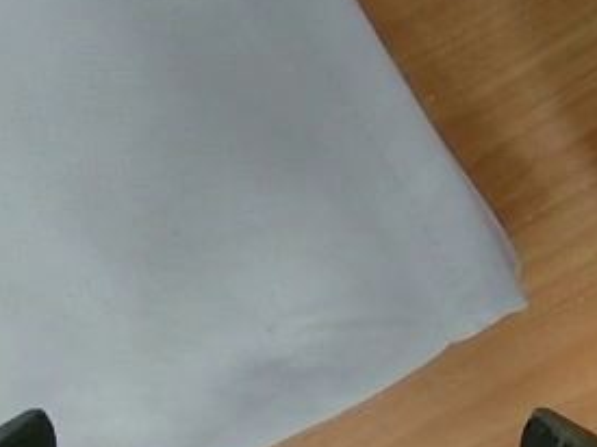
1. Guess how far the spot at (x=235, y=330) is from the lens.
Somewhere near 19 centimeters.
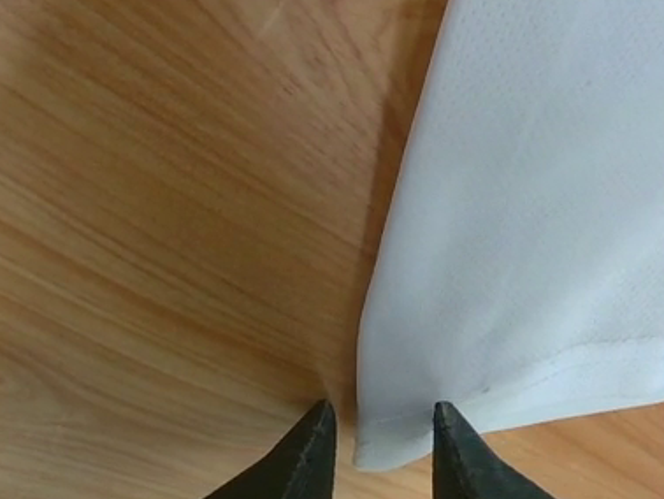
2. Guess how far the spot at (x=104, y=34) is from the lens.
Somewhere near 10 centimeters.
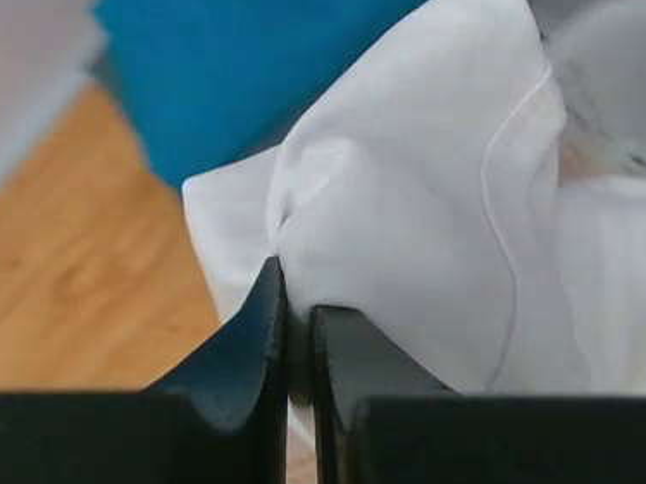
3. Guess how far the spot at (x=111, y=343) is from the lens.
Somewhere near 55 centimeters.
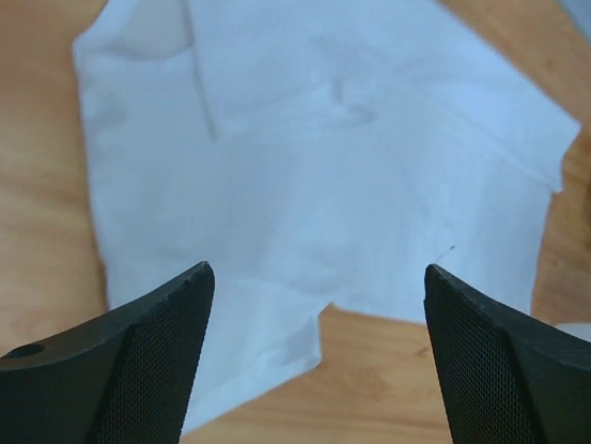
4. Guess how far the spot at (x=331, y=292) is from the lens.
Somewhere near 38 centimeters.
